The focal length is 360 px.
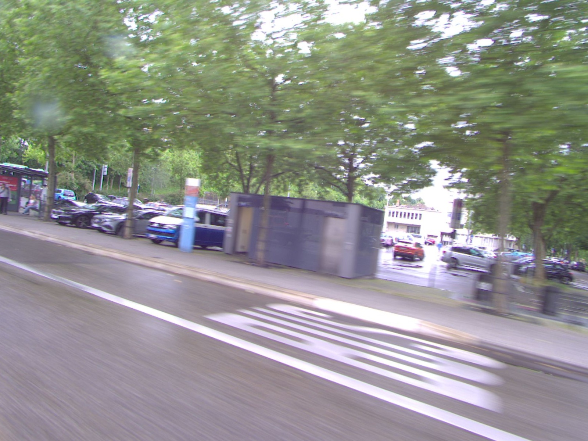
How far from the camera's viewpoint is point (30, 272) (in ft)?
24.6

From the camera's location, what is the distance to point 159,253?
1281 centimetres

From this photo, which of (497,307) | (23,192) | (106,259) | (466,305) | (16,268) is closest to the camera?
(16,268)

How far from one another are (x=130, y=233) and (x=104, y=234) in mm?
1900

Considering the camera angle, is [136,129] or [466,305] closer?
[466,305]

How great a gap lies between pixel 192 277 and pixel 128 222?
9.46 m

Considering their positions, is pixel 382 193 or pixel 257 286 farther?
pixel 382 193

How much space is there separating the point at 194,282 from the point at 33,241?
812 cm

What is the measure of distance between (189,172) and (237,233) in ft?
147

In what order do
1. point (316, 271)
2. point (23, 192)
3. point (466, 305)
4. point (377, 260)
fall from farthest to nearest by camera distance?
1. point (23, 192)
2. point (377, 260)
3. point (316, 271)
4. point (466, 305)

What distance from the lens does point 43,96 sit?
536 inches

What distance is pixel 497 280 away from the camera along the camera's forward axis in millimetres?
9139

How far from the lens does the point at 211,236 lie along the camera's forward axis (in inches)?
685

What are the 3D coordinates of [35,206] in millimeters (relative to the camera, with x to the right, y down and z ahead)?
(-16337, -832, 23451)

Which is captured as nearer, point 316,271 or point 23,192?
point 316,271

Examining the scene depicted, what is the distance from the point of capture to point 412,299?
9.31 m

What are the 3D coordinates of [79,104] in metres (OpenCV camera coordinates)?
(-7.99, -4.17, 13.89)

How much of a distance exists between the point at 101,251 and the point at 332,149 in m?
7.91

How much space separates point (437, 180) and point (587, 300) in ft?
44.2

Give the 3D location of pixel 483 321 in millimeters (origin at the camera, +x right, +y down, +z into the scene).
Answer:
(4101, 2097, 7700)

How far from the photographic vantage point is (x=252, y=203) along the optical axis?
604 inches

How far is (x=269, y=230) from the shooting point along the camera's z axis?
578 inches

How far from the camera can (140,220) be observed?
63.5 ft
